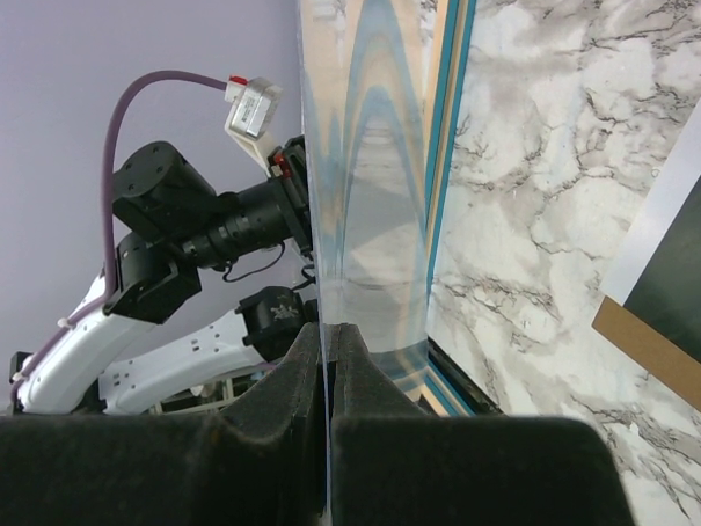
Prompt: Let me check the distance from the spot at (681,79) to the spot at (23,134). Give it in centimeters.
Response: roughly 75.5 cm

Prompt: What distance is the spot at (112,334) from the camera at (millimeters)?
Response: Approximately 444 mm.

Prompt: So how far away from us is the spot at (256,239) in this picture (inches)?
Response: That's 15.6 in.

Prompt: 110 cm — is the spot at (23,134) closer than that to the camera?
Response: yes

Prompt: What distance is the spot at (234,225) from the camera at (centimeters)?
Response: I'd say 38.9 cm.

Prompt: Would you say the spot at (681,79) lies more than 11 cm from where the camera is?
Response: yes

